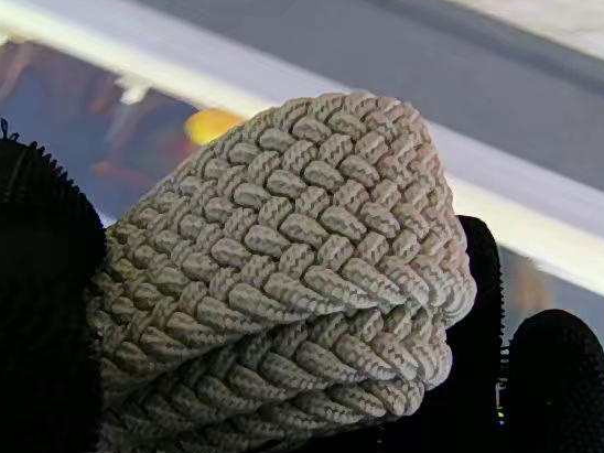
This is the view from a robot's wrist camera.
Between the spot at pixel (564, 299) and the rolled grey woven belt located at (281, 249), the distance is 40.5 centimeters.
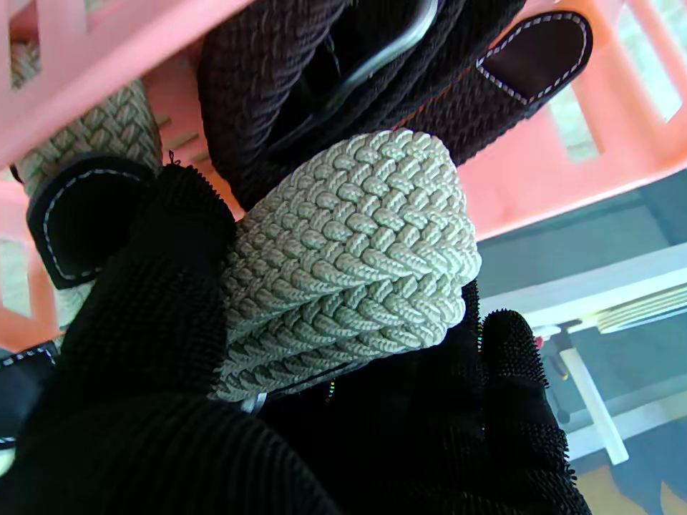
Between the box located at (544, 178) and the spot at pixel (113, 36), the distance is 14.5 centimeters.
